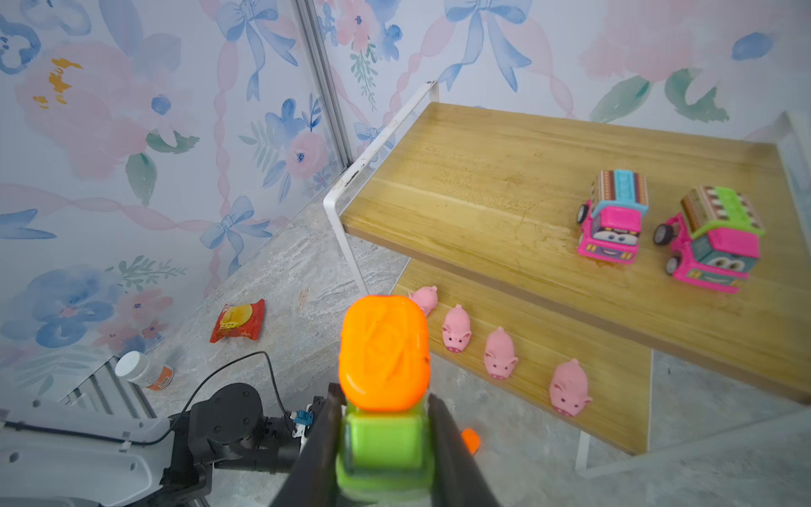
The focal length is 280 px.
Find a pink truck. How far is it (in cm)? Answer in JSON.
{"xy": [609, 215], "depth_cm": 16.9}
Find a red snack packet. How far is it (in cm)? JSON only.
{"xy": [240, 319], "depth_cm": 56.7}
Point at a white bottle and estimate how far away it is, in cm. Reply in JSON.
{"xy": [136, 368], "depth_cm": 48.3}
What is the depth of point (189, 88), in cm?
52.7
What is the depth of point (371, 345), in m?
0.077
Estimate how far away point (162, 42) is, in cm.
47.4
